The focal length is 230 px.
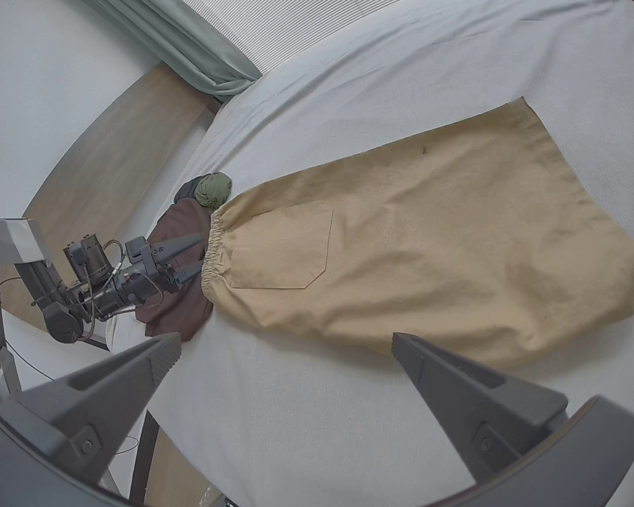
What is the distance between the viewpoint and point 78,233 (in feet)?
1.888

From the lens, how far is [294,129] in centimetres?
46.6

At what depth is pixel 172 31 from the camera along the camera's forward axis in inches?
26.12

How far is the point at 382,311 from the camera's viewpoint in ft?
0.642

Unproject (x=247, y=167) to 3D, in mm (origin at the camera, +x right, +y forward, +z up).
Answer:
(-170, 515, 212)

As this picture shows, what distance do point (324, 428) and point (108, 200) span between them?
1.054m

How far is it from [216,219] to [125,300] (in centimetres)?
20.6

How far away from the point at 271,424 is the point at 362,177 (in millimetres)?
305

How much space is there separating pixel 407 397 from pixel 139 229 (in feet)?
3.618

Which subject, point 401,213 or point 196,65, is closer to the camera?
point 401,213

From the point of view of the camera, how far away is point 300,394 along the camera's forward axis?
22.0 cm

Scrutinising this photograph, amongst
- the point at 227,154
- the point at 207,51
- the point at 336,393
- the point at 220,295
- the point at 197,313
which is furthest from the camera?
the point at 207,51

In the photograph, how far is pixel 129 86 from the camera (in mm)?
711

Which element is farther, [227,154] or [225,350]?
[227,154]

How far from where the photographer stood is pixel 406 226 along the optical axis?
21.6 centimetres

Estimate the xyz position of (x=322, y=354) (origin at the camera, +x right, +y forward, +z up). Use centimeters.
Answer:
(0.8, 23.0, -10.5)

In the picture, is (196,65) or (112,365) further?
(196,65)

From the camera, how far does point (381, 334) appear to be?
0.184 metres

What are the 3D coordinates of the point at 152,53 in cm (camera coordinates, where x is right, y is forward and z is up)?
(-90.0, 75.0, 110.9)

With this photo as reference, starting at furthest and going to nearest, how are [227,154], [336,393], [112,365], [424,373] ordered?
[227,154], [336,393], [424,373], [112,365]

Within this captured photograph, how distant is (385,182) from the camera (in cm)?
25.7

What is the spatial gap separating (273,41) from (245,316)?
4.488 feet

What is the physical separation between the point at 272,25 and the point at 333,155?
113.2 cm
